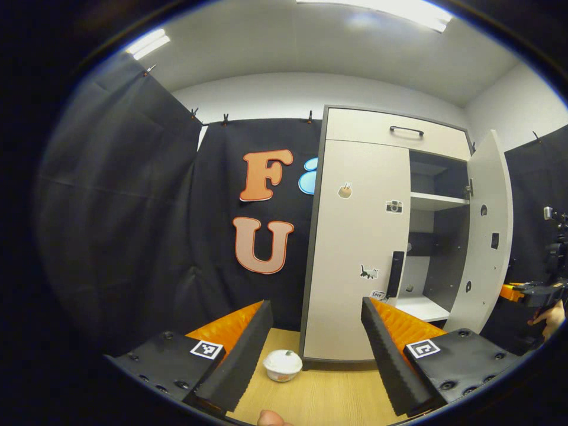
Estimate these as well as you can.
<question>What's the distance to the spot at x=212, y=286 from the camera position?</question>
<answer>roughly 108.7 cm</answer>
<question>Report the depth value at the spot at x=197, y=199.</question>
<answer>roughly 114.3 cm</answer>
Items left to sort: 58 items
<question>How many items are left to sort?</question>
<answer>There are 58 items left to sort.</answer>
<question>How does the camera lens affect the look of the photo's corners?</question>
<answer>The corners are dark, as the wide lens gives a rounded view.</answer>
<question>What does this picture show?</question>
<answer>A two-fingered gripper points toward a tall pale cabinet with stickers on it, with a white bowl-like object on the wooden surface and large letters hanging on a black cloth behind.</answer>
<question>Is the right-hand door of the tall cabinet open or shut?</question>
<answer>The right-hand door is open.</answer>
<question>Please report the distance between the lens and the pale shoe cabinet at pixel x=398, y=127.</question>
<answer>roughly 46.9 cm</answer>
